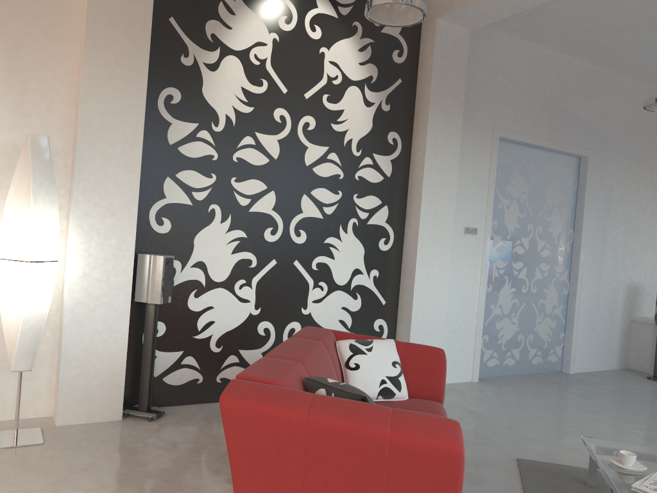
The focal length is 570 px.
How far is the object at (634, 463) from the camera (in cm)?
287.7
